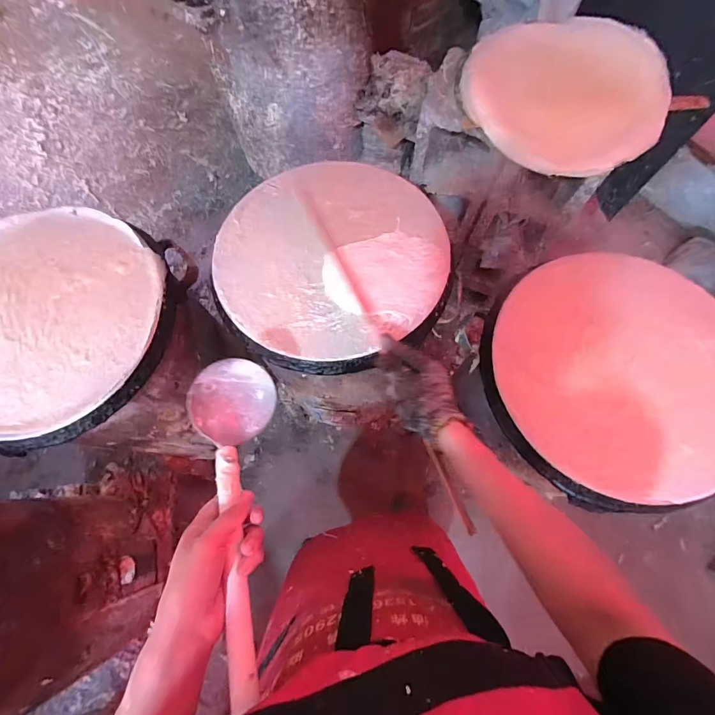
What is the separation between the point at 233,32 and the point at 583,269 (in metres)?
0.755

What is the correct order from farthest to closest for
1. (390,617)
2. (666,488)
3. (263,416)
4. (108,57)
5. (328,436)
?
(328,436), (108,57), (666,488), (263,416), (390,617)

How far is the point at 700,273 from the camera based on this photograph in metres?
1.388

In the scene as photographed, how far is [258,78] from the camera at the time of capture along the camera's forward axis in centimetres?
77.7

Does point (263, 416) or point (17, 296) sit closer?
point (263, 416)

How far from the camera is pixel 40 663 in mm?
570

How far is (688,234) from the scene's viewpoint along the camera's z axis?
5.107ft

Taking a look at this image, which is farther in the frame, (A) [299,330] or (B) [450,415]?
(A) [299,330]

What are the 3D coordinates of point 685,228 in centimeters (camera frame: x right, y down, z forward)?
(132.9, -52.1, 155.6)

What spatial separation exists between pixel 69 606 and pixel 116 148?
102.4 cm

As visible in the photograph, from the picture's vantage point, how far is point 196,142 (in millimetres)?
1128

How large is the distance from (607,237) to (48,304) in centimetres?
177.6

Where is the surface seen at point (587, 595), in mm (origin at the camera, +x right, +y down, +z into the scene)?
(188, 194, 314)

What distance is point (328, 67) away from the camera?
0.782m

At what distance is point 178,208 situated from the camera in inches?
48.50

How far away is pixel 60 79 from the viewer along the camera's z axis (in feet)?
2.723

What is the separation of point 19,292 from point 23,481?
2.872 feet

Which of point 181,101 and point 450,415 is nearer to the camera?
point 450,415

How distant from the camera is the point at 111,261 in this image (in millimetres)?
608

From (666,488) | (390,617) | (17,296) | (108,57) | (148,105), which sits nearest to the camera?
(390,617)

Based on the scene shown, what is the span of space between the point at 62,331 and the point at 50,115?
0.629 meters

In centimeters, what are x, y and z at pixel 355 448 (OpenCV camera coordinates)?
(-0.6, 32.2, 135.9)

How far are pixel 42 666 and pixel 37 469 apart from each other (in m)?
0.782
